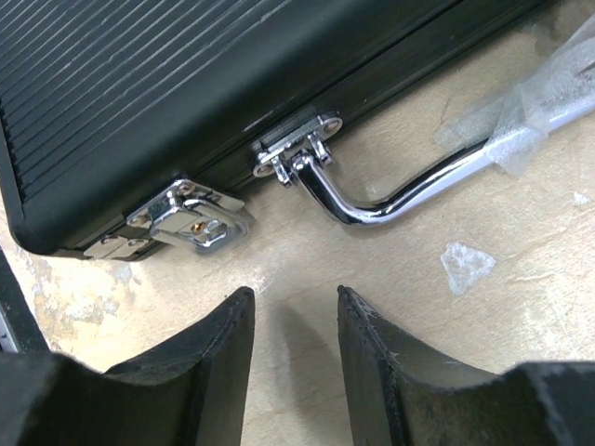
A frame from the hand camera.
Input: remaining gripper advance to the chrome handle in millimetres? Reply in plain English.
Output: Looks like 20 millimetres.
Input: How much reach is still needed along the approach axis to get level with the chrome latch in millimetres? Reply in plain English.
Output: 16 millimetres forward.
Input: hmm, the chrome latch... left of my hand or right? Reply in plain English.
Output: My answer: left.
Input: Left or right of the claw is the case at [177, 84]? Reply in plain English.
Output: My answer: left.
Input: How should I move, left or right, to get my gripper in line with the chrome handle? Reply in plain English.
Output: I'm going with right.
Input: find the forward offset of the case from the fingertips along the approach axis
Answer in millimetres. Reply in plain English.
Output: 27 millimetres.
